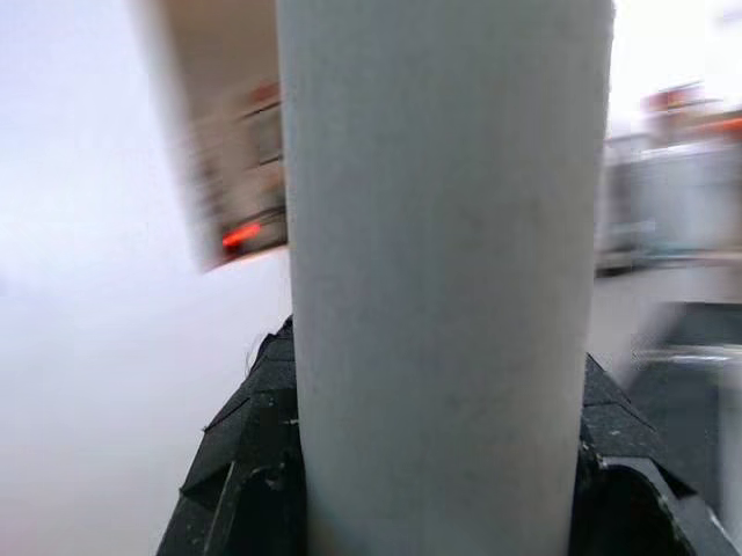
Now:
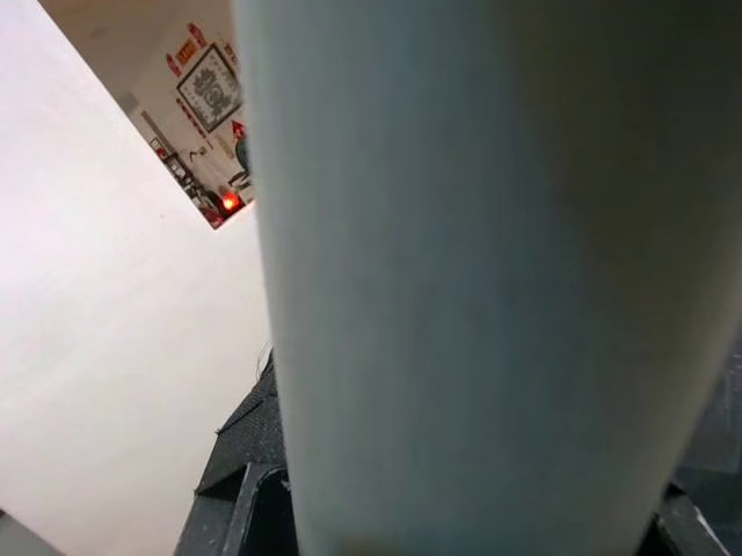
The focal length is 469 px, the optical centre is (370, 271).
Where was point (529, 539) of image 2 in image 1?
out of view
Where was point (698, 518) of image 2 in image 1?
on the gripper
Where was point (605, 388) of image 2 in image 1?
out of view
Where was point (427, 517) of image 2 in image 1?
out of view
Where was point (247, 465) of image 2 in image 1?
on the gripper
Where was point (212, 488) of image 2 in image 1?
on the gripper
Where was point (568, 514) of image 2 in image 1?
out of view
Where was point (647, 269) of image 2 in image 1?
out of view
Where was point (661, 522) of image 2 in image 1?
on the gripper
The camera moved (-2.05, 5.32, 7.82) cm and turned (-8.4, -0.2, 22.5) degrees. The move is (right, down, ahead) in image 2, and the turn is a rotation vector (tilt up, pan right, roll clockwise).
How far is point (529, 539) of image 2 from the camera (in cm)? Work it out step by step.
Match in image 1: out of view, so can't triangulate
Depth: about 6.0 cm
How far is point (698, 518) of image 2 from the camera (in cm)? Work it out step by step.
Match in image 1: it moves with the camera, so can't triangulate
Depth: about 6.3 cm
